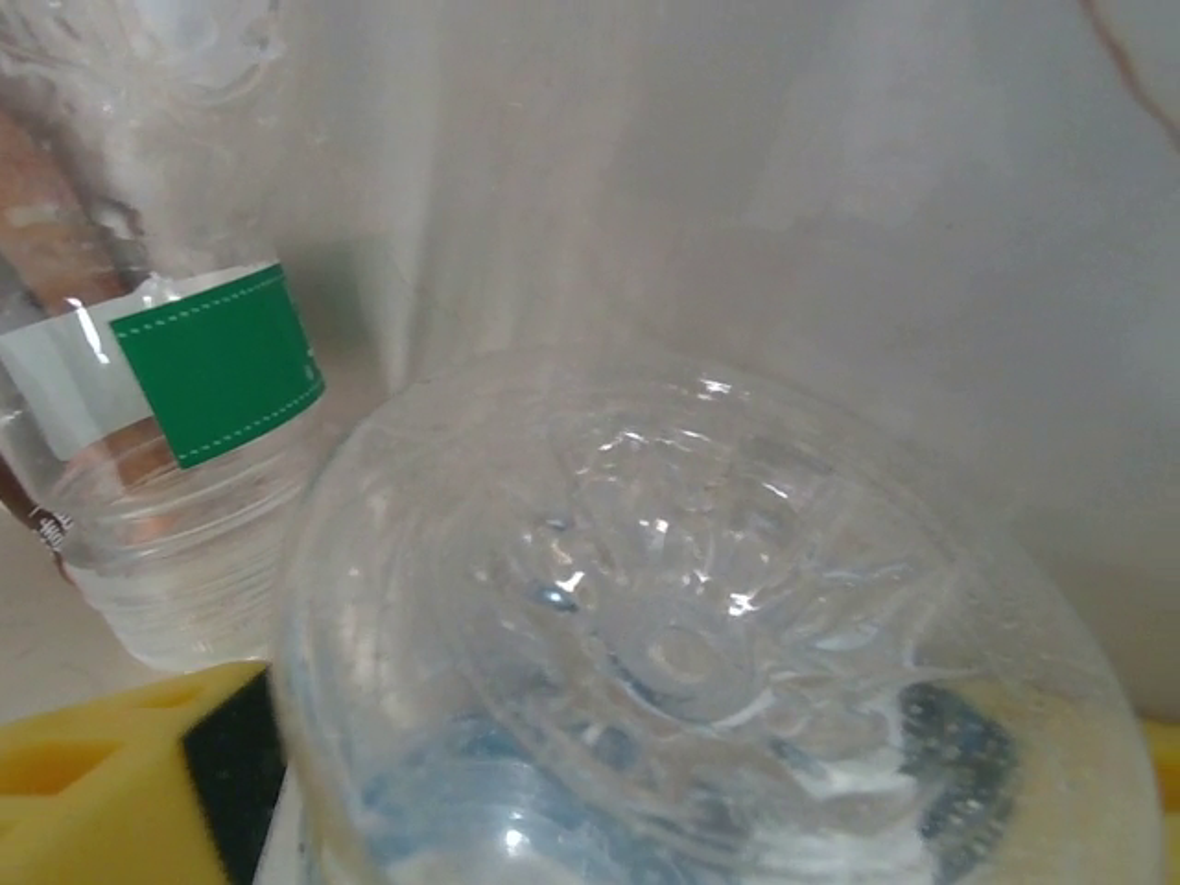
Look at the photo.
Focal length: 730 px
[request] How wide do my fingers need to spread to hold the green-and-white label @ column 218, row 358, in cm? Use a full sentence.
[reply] The green-and-white label @ column 218, row 358 has a width of 2.1 cm.
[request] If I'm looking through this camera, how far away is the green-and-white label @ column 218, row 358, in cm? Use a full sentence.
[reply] The camera is separated from the green-and-white label @ column 218, row 358 by 8.7 cm.
